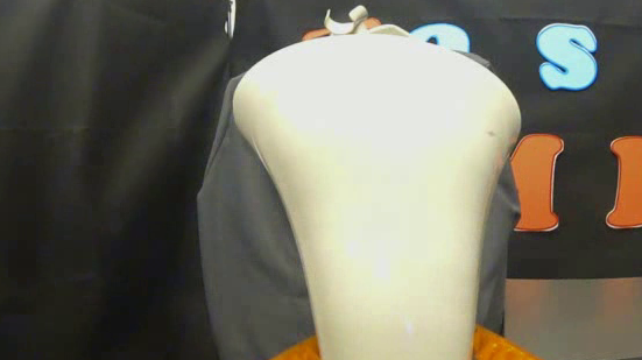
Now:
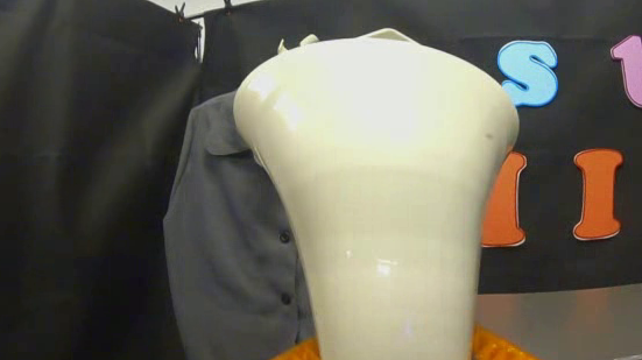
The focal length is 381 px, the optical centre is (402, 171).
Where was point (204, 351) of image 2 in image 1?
[234, 333]
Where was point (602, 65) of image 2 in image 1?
[641, 53]
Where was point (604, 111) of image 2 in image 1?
[641, 98]
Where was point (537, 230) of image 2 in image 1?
[571, 216]
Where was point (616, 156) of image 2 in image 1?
out of view
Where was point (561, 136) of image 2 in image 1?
[598, 121]
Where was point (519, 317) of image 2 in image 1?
[551, 304]
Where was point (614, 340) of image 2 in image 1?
out of view
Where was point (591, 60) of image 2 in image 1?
[630, 46]
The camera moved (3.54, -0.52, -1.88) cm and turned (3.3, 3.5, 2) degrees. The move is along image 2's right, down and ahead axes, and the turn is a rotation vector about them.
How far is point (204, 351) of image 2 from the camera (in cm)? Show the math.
In image 1: (234, 333)
Lens distortion: too large to triangulate
Depth: about 43.3 cm
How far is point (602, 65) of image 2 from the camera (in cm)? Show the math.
In image 1: (641, 53)
Lens distortion: too large to triangulate
Depth: about 109.8 cm
